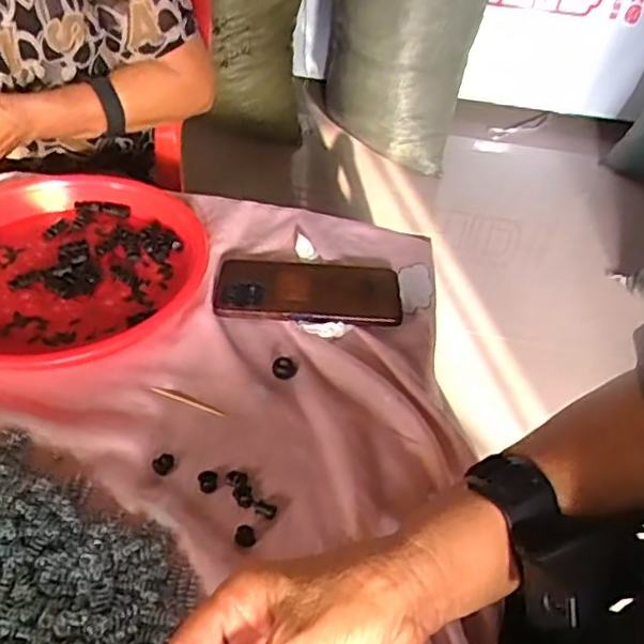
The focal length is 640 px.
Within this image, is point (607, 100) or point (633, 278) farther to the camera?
point (607, 100)

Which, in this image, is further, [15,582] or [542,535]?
[15,582]

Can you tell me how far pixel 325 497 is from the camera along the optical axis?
1.429 feet

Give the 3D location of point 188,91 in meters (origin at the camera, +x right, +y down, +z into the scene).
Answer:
(-0.169, -0.293, 0.812)

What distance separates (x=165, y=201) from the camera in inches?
25.02

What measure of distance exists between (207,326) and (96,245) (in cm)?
15.1

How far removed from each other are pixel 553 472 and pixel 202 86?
2.177ft

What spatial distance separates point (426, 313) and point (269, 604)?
329mm

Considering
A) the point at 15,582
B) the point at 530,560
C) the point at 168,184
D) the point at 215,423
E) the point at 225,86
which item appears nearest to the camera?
the point at 530,560

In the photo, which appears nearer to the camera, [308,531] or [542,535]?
[542,535]

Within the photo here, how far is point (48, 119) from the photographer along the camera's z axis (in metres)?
0.715

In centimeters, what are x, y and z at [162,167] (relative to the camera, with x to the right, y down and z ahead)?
(-22.0, -21.3, 88.1)

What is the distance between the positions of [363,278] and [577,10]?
1561mm

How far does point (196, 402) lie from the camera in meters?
0.488

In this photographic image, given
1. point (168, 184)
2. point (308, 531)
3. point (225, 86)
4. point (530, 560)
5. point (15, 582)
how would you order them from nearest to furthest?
point (530, 560) → point (15, 582) → point (308, 531) → point (168, 184) → point (225, 86)

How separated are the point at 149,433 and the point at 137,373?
59mm

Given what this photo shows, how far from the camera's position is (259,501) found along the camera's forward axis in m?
0.429

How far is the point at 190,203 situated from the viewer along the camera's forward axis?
65.8 cm

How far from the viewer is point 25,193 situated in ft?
2.035

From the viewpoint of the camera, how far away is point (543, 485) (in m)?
0.343

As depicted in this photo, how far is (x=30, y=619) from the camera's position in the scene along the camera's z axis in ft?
1.130

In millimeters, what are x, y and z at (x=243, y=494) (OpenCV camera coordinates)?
(-53, 116, 431)

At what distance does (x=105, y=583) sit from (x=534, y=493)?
0.247 metres
